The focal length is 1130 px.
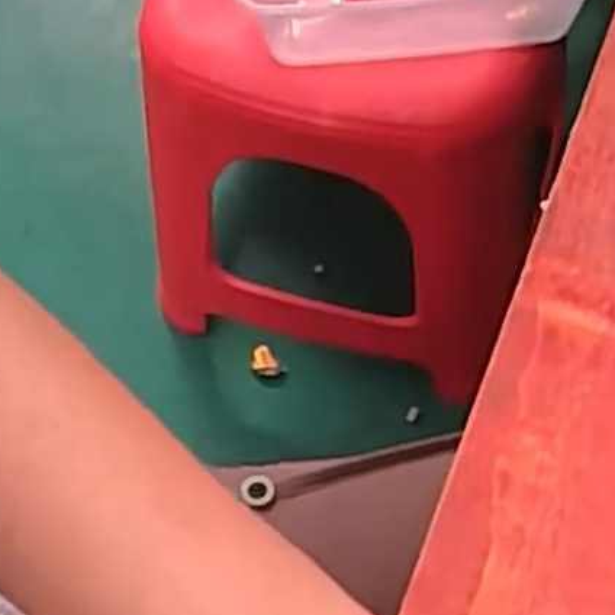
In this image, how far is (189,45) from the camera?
30.51 inches

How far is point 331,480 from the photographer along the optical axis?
0.436 m

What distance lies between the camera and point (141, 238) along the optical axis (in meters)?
1.220

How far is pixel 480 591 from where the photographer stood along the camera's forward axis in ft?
1.000

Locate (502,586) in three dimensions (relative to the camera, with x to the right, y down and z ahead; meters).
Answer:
(0.052, 0.075, 0.305)

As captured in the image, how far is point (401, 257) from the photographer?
1029mm

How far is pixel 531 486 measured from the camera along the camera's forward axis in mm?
319

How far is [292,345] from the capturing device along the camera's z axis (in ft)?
3.327

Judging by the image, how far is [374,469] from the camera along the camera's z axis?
0.438m

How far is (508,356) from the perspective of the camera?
1.105ft

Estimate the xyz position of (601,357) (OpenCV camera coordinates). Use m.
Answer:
(0.087, 0.015, 0.334)
